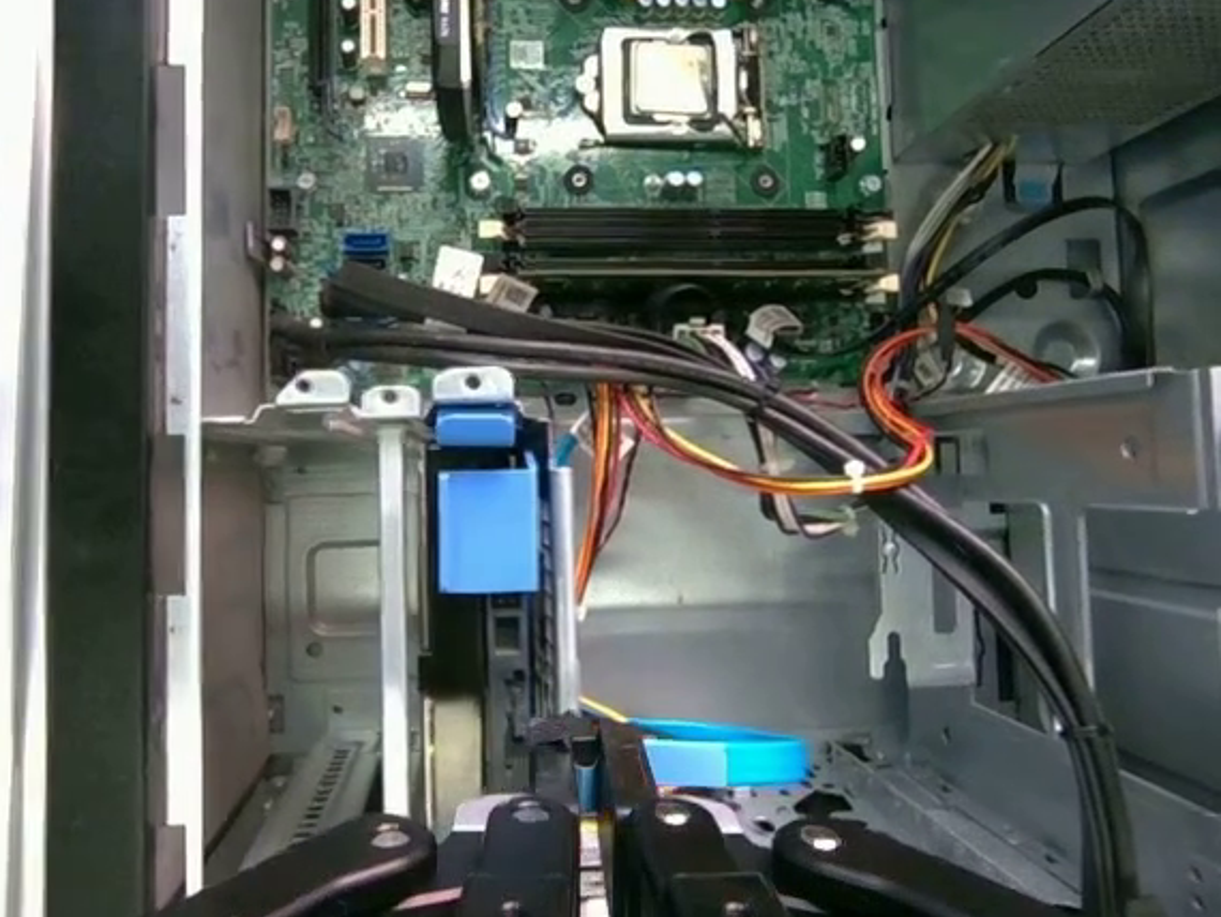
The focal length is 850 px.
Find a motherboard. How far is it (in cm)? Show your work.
Location: (600, 108)
Edge pixels: (268, 123), (883, 123)
Apparent span = 883 - 268 = 615 px
Actual span: about 24.5 cm
Depth = focal length * actual span / apparent span = 850 * 24.5 / 615 = 33.9 cm
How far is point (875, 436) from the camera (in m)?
0.33
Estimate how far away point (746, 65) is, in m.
0.34
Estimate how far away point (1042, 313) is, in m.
0.35
